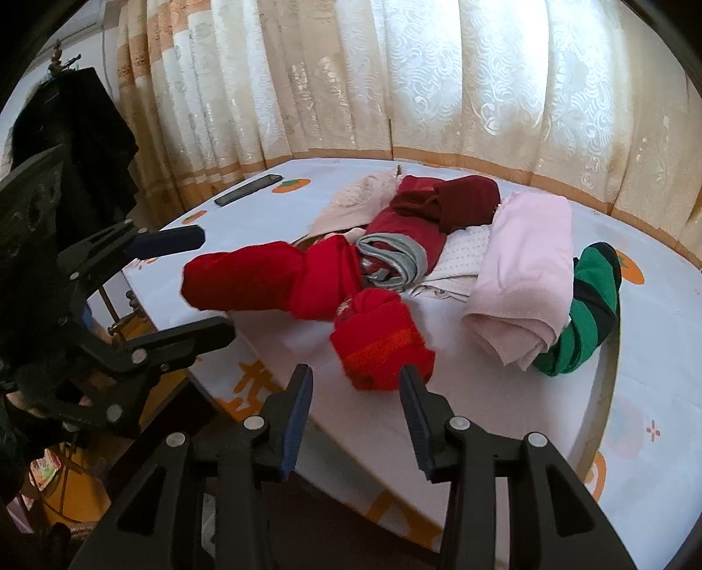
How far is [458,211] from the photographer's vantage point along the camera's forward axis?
196 millimetres

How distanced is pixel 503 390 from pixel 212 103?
3.413ft

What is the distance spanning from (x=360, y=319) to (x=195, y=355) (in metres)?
0.096

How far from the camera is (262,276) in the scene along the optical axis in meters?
0.185

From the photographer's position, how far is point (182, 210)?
4.066 ft

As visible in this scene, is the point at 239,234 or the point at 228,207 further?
the point at 228,207

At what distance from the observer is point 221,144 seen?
736 millimetres

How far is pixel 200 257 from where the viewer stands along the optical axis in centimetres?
19.7

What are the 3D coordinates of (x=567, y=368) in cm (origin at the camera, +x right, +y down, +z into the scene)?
(15.1, 4.7, 14.0)

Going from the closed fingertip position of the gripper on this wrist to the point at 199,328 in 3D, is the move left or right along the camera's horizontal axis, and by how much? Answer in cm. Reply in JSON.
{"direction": "left", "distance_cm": 7.0}

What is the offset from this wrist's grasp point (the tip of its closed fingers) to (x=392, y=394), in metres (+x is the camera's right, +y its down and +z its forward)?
(0.024, 0.024, 0.038)

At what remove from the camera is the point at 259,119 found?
640mm

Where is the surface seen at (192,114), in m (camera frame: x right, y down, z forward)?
(-0.618, -0.724, 0.705)

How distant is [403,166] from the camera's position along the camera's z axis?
52.6cm

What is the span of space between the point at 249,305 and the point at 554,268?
22.0 centimetres

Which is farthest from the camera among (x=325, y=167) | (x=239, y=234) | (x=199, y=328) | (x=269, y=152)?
(x=269, y=152)

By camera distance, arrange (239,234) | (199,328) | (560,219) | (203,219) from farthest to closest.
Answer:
(203,219), (239,234), (560,219), (199,328)

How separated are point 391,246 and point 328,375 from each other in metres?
0.103

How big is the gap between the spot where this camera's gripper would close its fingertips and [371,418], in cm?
4.7

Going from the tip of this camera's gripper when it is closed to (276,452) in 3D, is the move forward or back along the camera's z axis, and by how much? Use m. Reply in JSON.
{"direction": "back", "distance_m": 0.062}

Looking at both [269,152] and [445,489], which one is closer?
[445,489]

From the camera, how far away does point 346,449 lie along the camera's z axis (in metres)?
0.144

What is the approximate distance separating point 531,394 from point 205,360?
10.14 inches

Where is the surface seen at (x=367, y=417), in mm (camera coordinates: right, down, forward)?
(9, 73, 158)

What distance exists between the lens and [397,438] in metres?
0.145

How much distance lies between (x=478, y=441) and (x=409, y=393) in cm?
3.6
